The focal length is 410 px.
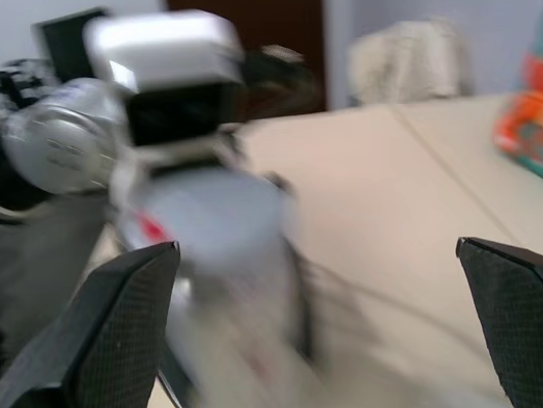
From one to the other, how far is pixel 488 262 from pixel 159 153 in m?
0.12

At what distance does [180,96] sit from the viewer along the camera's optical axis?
140 mm

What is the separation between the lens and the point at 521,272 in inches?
2.87

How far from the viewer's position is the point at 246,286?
11.5cm

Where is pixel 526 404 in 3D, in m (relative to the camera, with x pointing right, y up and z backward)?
(0.047, -0.037, -0.071)

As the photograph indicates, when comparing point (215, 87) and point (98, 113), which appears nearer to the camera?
point (215, 87)

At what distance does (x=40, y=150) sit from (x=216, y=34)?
0.15 meters

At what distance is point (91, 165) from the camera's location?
24.6 centimetres

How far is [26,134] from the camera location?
0.775 ft

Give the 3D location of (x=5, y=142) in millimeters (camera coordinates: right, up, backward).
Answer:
(-158, 36, -250)

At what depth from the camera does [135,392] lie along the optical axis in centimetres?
7.2

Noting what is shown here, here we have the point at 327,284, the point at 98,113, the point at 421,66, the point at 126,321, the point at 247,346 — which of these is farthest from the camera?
the point at 421,66

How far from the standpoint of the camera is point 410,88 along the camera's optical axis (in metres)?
1.09

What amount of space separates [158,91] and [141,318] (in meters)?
0.08

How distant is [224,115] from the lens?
155 millimetres

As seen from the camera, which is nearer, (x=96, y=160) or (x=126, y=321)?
(x=126, y=321)

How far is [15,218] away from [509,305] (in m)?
0.30

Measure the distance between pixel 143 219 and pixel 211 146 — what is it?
4.4 cm

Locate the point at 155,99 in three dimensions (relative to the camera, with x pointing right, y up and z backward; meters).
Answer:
(-0.038, 0.035, -0.138)

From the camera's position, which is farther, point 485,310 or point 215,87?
point 215,87

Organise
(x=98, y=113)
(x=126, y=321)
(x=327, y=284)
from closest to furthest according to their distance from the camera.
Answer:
(x=126, y=321) < (x=98, y=113) < (x=327, y=284)

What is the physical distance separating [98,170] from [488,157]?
453 mm

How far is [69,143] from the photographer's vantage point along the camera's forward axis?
237 millimetres
